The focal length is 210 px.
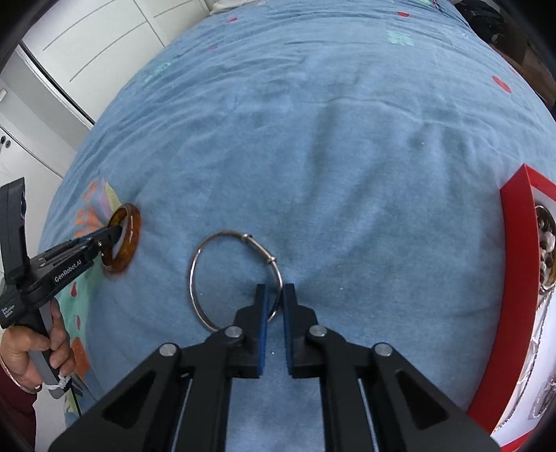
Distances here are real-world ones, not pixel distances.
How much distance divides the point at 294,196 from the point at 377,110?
10.5cm

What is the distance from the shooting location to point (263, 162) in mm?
149

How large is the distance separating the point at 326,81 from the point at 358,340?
21.4cm

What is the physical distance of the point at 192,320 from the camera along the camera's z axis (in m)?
0.129

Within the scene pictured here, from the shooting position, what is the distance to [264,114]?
0.546 ft

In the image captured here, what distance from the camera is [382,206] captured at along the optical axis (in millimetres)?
113

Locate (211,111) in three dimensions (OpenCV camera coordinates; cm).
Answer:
(-6.7, -12.8, 19.1)

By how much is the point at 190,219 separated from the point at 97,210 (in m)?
0.180

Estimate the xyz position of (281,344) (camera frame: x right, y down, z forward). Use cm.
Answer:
(0.4, 6.2, 10.8)

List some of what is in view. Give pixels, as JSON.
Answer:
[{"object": "thin silver bangle", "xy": [208, 250]}, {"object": "red jewelry box", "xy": [514, 264]}]

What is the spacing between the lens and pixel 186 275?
0.464 ft

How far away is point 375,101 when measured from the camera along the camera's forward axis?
14.1 cm

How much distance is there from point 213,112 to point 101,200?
0.612 feet

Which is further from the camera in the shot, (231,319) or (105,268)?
(105,268)

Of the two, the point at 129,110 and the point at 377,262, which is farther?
the point at 129,110

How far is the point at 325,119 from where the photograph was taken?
146mm

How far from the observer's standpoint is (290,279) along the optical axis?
0.390 ft

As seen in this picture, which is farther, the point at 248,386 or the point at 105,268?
the point at 105,268
